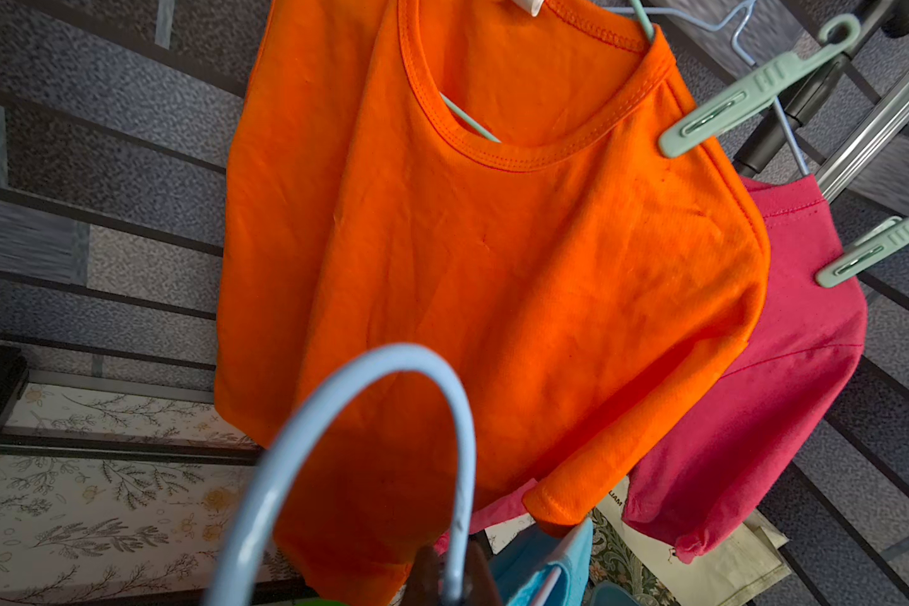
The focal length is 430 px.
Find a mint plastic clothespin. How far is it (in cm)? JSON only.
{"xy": [745, 98], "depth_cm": 18.9}
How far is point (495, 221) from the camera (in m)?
0.270
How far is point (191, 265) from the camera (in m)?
0.509
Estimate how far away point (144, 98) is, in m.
0.401
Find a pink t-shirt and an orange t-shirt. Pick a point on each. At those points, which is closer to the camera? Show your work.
Pink t-shirt: at (703, 477), depth: about 36.3 cm
Orange t-shirt: at (569, 259), depth: about 23.1 cm
Depths: 23.1 < 36.3
Answer: orange t-shirt
